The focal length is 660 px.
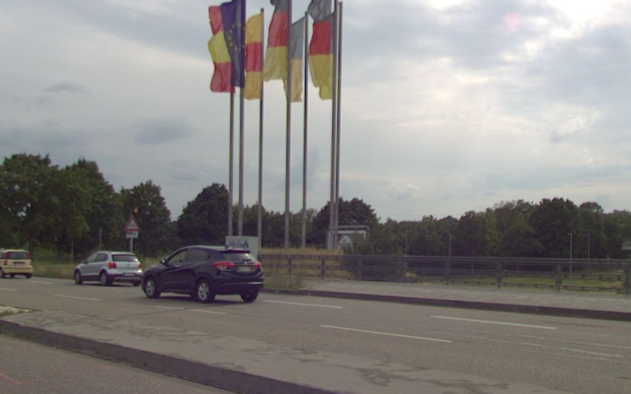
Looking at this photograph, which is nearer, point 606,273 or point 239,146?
point 606,273

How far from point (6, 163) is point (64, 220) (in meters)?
8.88

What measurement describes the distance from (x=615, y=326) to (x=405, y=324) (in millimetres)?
4363

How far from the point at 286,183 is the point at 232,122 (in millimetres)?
7773

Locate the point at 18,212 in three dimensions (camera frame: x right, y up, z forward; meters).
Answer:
(-32.25, -1.69, 73.10)

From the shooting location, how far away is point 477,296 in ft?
60.6

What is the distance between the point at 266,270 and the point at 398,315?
4.48 m

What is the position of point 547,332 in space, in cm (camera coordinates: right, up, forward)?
(402, -228, 1124)

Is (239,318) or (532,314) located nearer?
(239,318)

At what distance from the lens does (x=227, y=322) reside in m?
11.4

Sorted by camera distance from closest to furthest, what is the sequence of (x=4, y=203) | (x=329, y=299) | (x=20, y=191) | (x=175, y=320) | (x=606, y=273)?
1. (x=175, y=320)
2. (x=329, y=299)
3. (x=606, y=273)
4. (x=20, y=191)
5. (x=4, y=203)

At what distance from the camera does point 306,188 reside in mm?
52691

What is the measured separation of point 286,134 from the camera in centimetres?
4491

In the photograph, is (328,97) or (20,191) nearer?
(328,97)

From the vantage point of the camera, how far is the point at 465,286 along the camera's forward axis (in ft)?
73.7

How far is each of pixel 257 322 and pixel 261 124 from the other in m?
42.0

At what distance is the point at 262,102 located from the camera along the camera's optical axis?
2074 inches

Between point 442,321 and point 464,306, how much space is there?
4.61 meters

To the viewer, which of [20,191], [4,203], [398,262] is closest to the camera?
[398,262]

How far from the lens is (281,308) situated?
14.5m

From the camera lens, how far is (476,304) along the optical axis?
59.4ft

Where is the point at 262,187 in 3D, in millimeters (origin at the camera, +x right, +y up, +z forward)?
(-4144, 691, 52466)

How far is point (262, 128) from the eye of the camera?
52.6 m
